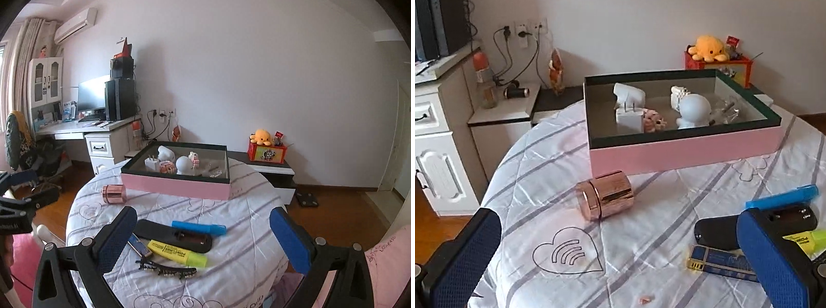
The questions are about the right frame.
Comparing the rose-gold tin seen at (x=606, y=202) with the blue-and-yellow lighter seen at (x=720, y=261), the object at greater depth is the rose-gold tin.
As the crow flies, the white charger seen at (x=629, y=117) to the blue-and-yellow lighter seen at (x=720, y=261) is 9 inches.
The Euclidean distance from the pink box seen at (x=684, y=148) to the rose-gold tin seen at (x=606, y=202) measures 5 inches.
